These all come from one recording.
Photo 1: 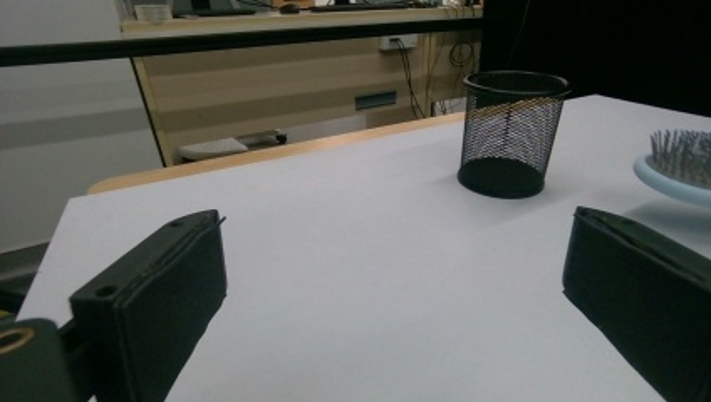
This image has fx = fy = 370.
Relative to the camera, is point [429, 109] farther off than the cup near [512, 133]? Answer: Yes
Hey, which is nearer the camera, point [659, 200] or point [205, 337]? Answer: point [205, 337]
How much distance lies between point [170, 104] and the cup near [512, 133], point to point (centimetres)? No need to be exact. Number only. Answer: 128
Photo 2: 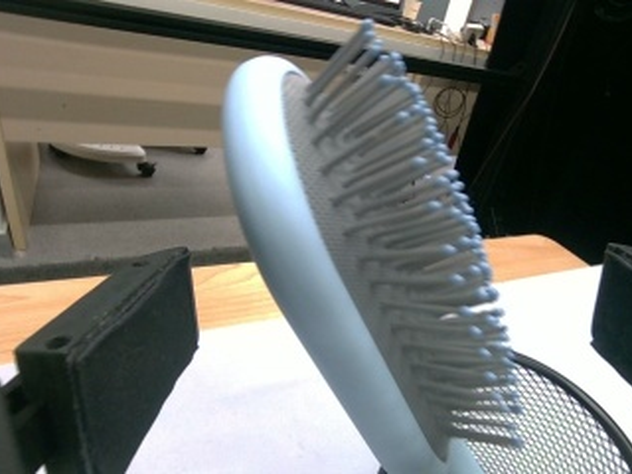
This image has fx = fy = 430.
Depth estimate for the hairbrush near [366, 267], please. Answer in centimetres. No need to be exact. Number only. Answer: 8
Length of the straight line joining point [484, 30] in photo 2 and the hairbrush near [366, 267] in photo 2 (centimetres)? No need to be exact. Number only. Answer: 174
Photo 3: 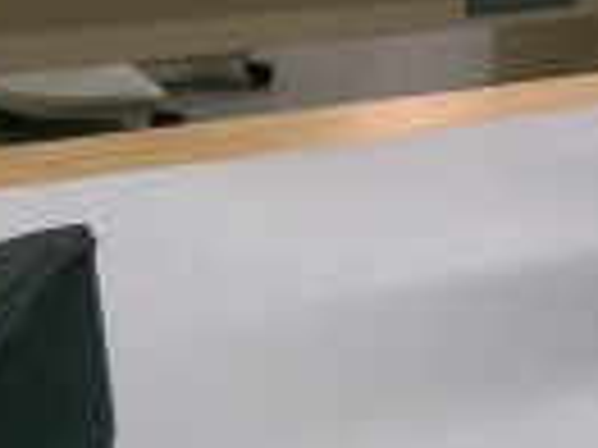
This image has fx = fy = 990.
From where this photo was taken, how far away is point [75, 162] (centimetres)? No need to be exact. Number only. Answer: 49
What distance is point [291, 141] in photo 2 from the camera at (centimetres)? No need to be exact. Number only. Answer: 7
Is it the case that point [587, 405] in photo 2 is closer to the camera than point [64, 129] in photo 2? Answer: Yes
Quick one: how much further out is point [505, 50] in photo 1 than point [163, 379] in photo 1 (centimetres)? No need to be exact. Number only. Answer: 138
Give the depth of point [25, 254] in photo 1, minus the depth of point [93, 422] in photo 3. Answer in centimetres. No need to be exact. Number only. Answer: 113
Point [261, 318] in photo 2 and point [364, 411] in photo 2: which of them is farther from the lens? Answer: point [261, 318] in photo 2
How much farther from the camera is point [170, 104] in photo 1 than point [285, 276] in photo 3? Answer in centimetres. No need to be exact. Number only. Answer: 93
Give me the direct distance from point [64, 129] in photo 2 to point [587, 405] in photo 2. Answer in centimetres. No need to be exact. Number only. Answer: 129
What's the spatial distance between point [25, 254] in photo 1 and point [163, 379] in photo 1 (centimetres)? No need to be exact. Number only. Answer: 160
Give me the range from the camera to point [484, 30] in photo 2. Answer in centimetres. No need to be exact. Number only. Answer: 152
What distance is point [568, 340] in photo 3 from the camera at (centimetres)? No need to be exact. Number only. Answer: 31
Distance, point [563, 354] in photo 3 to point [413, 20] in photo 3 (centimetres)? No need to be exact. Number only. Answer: 133
